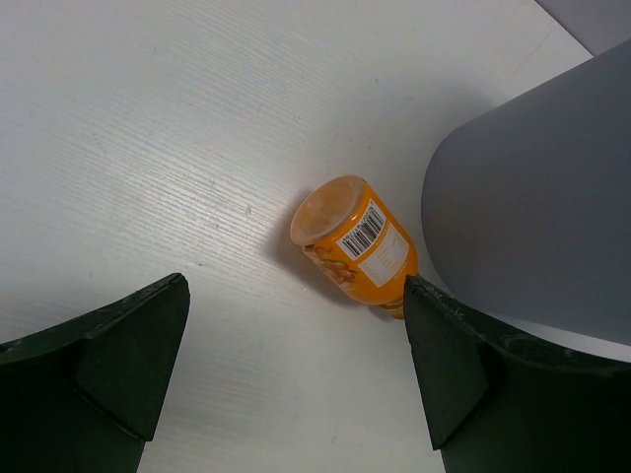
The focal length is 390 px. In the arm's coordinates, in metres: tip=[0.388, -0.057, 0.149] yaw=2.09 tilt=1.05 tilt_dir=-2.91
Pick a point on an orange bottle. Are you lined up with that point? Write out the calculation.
Orange bottle: at (345, 229)
Going straight down, the gripper lands at: (216, 281)
Offset right in the picture ≈ 0.061 m
Offset up in the picture ≈ 0.032 m
Picture right, in the arm's axes = (cos(yaw), sin(yaw)) = (cos(2.09), sin(2.09)) = (-0.496, 0.868)
Picture up, in the arm's axes = (-sin(yaw), cos(yaw)) = (-0.868, -0.496)
Move = offset right × picture right + offset up × picture up = 0.061 × (-0.496, 0.868) + 0.032 × (-0.868, -0.496) = (-0.058, 0.037) m
Goal = tip + move = (0.388, -0.057) + (-0.058, 0.037) = (0.330, -0.020) m
Distance to move = √((-0.058)² + 0.037²) = 0.069 m
Lined up (within 0.02 m)? 0.069 ≥ 0.02, so no
